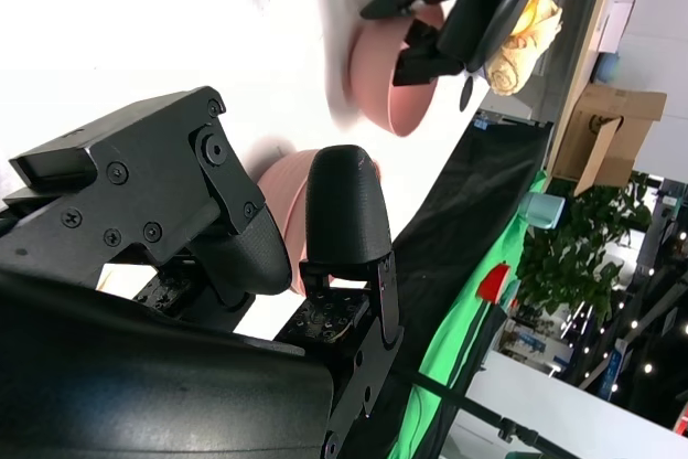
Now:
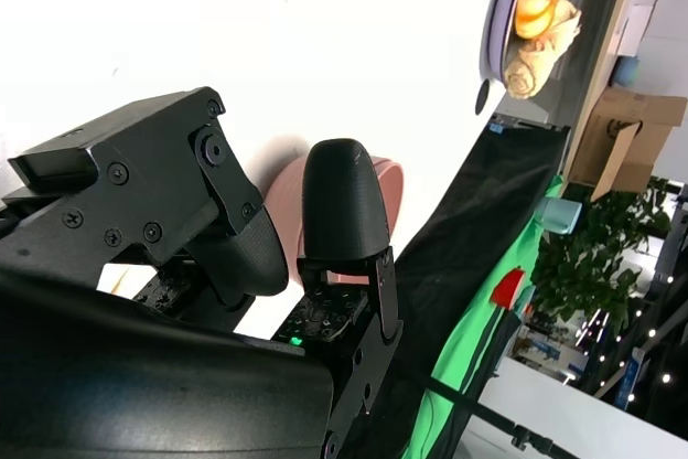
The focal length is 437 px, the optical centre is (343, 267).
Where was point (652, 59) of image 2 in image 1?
[632, 55]
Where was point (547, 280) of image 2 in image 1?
[532, 274]
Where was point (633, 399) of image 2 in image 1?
[616, 390]
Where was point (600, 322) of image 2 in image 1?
[584, 315]
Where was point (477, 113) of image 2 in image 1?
[462, 109]
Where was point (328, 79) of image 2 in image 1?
[312, 78]
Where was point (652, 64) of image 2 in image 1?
[632, 60]
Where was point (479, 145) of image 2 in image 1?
[463, 141]
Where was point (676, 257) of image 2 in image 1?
[657, 250]
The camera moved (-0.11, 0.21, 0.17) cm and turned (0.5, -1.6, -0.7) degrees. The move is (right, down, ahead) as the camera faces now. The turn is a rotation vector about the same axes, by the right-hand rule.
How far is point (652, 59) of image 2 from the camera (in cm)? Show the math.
Match in image 1: (632, 55)
Lens distortion: small
Without the rotation = (632, 55) rotated by (-0.5, 1.6, 0.7) degrees = (651, 59)
Parallax in x = 651 − 652 = -1 px, too small to triangulate
Estimated depth ≈ 168.7 cm
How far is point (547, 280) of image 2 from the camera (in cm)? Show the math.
Match in image 1: (532, 274)
Lens distortion: small
Without the rotation = (532, 274) rotated by (-0.5, 1.6, 0.7) degrees = (547, 280)
Parallax in x = 547 − 547 = 0 px, too small to triangulate
Estimated depth ≈ 299.6 cm
